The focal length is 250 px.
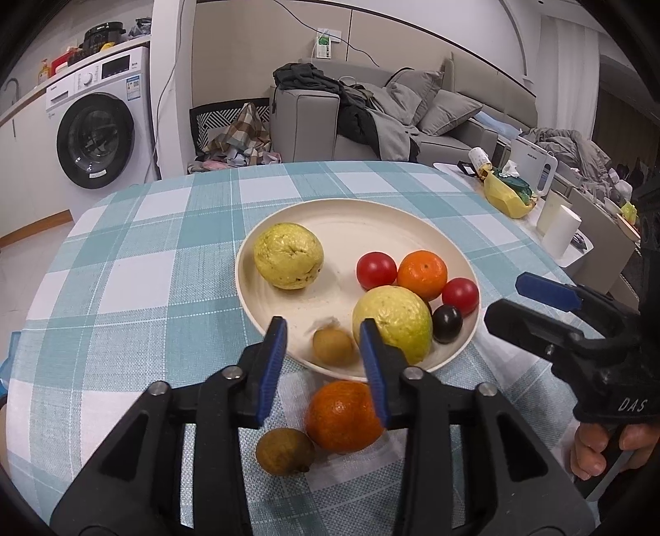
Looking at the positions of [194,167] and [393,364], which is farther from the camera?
[194,167]

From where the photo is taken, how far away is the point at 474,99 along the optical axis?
168.6cm

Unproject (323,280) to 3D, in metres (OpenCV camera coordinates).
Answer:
(0.001, 0.018, 0.206)

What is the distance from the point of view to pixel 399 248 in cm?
24.6

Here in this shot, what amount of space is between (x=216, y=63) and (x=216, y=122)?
1.364ft

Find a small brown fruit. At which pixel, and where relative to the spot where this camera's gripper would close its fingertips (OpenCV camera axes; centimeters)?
[333, 346], offset (0.7, 1.8, 1.5)

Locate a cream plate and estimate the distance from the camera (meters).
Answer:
(363, 218), 0.267 meters

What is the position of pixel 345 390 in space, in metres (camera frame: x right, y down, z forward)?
(0.011, 0.062, 0.108)

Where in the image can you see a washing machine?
(98, 132)

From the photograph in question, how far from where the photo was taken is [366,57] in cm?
138.2

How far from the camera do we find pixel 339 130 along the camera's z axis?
3.284 feet

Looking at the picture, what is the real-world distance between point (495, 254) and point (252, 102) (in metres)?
1.630

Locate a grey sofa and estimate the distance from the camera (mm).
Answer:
(303, 127), 934 mm

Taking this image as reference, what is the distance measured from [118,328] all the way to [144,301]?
3.5cm

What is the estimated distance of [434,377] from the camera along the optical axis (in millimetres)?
72

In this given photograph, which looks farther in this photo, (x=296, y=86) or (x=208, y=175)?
(x=296, y=86)

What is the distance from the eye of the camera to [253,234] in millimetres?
207

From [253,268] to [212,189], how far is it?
0.643ft

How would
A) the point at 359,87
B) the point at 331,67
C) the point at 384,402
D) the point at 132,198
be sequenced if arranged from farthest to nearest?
the point at 331,67 > the point at 359,87 > the point at 132,198 > the point at 384,402

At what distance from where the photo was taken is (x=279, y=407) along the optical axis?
12.9cm

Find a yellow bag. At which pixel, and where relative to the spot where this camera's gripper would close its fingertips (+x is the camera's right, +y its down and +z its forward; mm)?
[505, 196], offset (497, -205, 413)

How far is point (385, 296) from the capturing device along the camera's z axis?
0.138 meters
